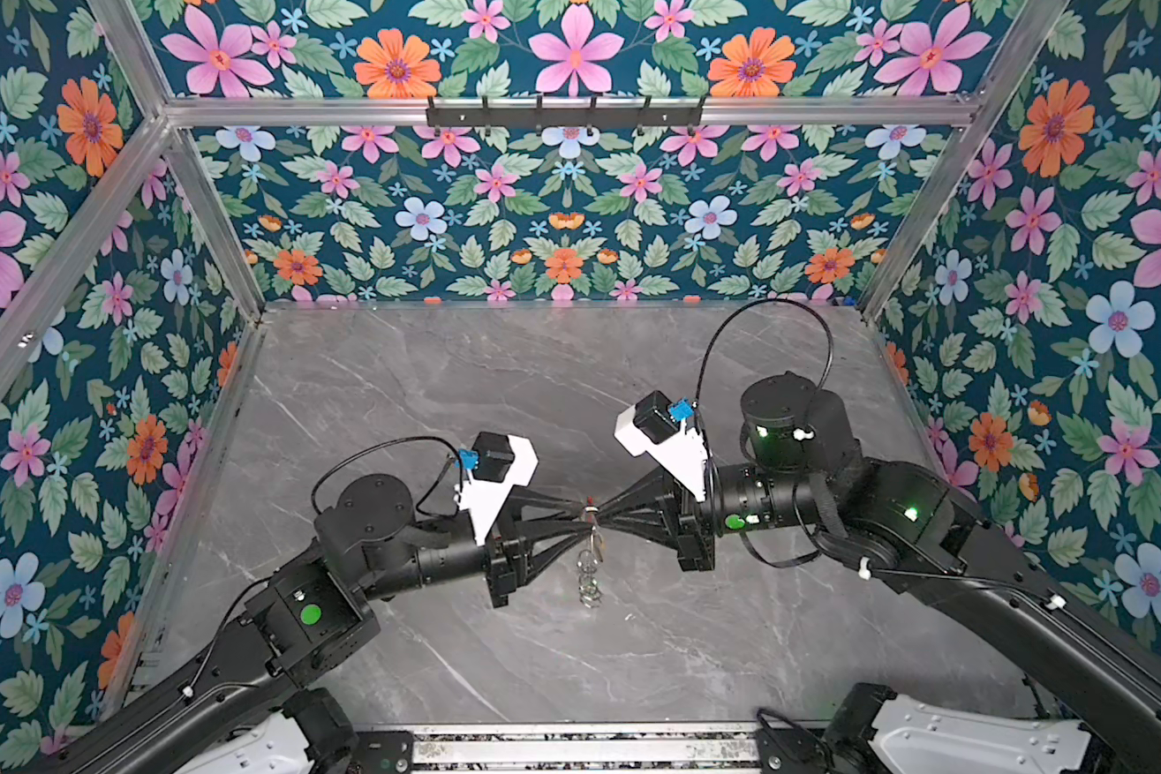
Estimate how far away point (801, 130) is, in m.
0.995
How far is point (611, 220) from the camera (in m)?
1.131
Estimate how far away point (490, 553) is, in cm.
52.4
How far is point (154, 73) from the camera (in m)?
0.906
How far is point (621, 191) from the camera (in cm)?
108.0
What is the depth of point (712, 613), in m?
0.876
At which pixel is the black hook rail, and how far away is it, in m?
(486, 119), 0.935 m
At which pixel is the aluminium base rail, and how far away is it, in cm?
(506, 768), 76.9 cm
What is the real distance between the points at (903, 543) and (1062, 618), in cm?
10.0
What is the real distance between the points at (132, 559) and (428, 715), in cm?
48.2
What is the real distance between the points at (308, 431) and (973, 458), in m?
1.049
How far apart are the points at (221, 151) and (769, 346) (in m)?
0.984
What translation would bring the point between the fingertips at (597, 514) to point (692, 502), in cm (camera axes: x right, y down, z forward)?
6.9, -2.8, -7.8
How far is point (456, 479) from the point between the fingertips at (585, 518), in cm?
14.1
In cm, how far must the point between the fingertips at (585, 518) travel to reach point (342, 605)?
22.2
